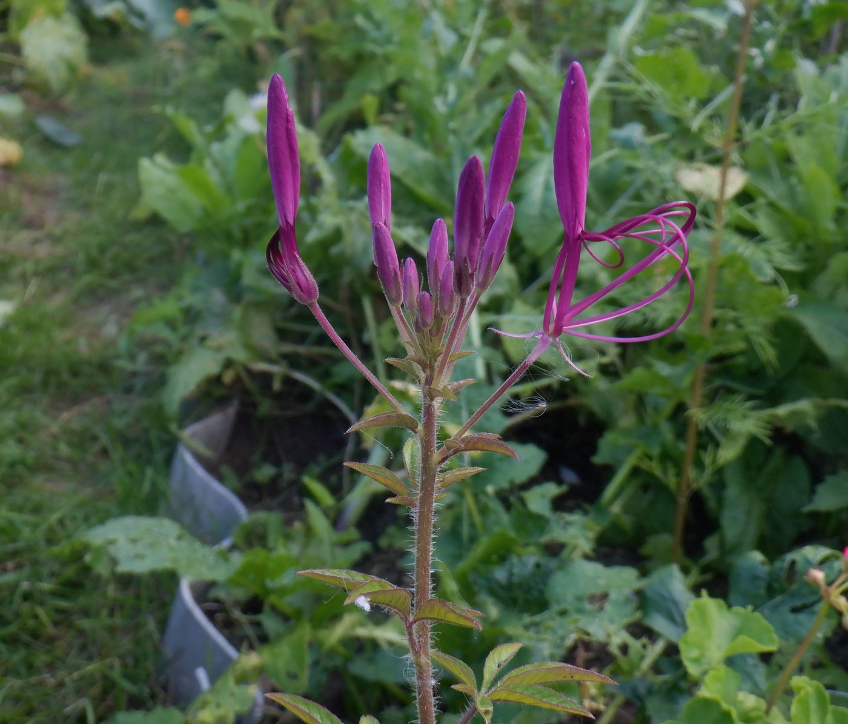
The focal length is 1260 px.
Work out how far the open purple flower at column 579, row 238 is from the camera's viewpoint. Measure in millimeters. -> About 279 millimetres
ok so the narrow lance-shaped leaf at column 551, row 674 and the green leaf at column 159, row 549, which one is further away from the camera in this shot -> The green leaf
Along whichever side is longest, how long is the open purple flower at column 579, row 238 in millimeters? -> About 63 millimetres
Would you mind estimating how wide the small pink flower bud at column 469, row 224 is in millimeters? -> About 6 millimetres
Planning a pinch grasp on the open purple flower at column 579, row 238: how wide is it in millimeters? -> About 30 millimetres
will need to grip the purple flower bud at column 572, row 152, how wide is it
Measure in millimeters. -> About 8 millimetres
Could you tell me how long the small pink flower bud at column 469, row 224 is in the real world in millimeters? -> About 32 millimetres
